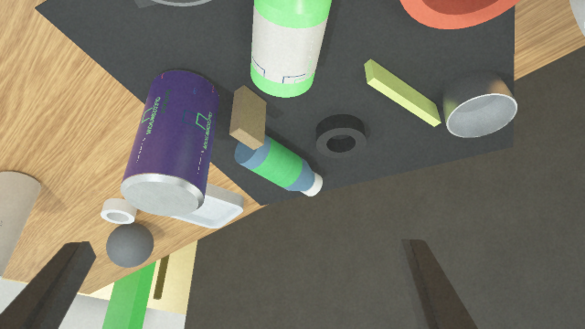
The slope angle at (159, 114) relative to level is 90 degrees.
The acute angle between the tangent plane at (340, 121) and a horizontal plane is 90 degrees.
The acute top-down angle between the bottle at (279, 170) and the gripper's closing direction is 48 degrees.
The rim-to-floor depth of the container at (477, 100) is 1.2in.
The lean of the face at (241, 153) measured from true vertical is 0 degrees.
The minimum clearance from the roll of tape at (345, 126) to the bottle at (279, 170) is 1.1in.
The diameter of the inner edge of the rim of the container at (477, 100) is 2.3in.
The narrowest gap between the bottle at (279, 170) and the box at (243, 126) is 0.9in.
